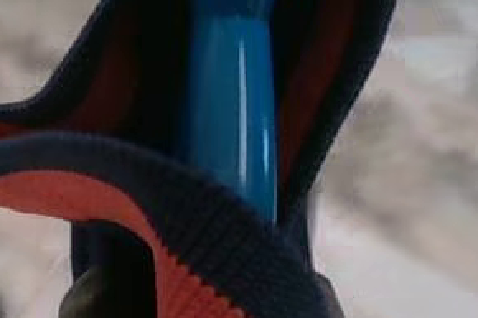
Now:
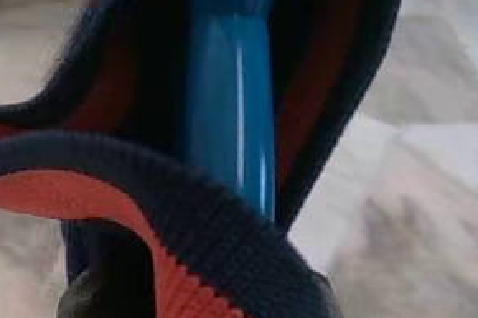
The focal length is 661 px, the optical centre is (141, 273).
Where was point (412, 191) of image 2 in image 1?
[388, 86]
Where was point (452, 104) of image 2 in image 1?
[420, 22]
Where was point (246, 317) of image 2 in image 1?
on the gripper
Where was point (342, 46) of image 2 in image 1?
on the gripper
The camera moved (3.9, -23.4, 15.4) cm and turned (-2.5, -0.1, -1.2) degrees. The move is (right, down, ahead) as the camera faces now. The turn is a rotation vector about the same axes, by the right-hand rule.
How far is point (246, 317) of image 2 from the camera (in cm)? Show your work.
In image 1: it moves with the camera, so can't triangulate
Depth ≈ 5.5 cm
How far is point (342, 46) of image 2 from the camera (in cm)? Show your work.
In image 1: it moves with the camera, so can't triangulate
Depth ≈ 7.7 cm
